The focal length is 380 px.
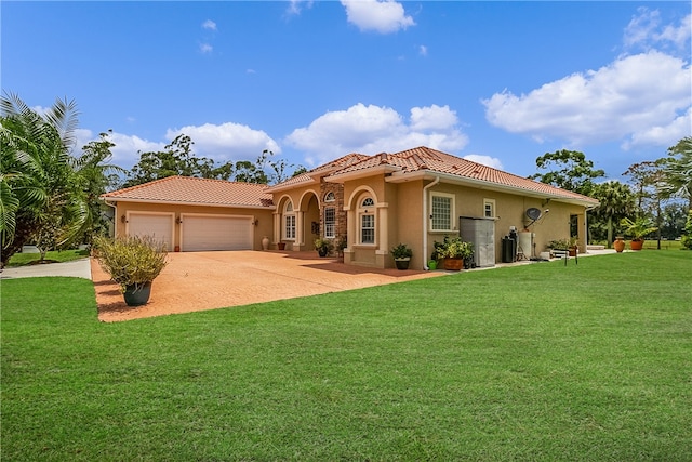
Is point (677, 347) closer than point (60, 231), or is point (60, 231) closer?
point (677, 347)

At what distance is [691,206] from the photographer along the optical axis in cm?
3219

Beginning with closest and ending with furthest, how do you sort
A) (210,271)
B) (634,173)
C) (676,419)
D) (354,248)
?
(676,419) → (210,271) → (354,248) → (634,173)

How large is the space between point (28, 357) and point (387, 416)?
13.7 feet

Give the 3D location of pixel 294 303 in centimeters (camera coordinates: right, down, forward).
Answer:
(-102, 144, 755)

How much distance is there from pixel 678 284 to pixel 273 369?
11.2 m

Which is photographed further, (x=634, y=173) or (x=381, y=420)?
(x=634, y=173)

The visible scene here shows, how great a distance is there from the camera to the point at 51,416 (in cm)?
307

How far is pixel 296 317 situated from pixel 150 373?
2.72 m

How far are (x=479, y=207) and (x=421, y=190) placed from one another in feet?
12.2

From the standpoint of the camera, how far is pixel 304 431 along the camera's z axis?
2.87m

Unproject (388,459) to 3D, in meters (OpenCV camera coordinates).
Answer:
(0.29, 1.52, 2.54)

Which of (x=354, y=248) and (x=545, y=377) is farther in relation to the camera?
(x=354, y=248)

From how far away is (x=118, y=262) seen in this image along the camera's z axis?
23.8ft

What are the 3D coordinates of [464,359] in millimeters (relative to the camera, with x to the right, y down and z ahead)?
(1352, 1470, 4352)

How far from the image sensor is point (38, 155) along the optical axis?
13633 mm

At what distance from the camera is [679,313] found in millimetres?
6629

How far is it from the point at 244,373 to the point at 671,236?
3257 inches

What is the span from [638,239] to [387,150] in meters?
22.6

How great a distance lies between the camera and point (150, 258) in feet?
24.5

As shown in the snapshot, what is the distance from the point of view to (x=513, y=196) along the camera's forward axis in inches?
707

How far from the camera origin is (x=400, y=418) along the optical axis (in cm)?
306

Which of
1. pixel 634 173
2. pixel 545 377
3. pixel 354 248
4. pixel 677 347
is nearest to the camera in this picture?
pixel 545 377
